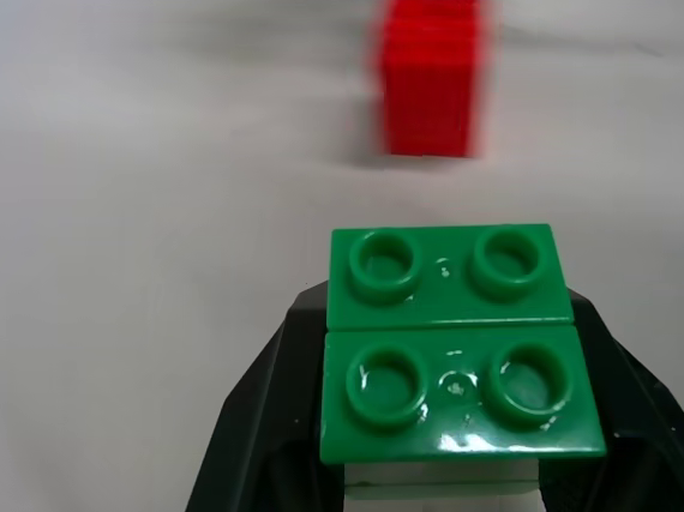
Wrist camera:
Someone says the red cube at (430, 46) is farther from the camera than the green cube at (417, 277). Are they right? yes
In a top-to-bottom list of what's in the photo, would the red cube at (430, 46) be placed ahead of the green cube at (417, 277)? yes
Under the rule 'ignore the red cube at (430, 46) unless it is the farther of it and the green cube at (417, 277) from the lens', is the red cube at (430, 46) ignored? no
